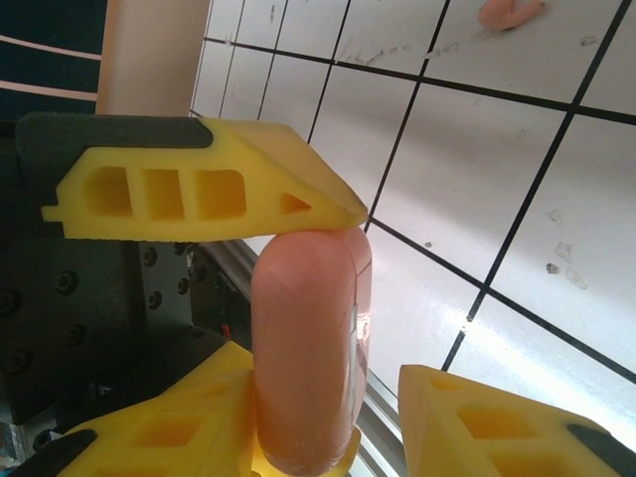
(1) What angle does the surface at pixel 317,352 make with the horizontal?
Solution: 44°
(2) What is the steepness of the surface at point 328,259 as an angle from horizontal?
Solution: 66°
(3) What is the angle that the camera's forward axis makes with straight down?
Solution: 51°
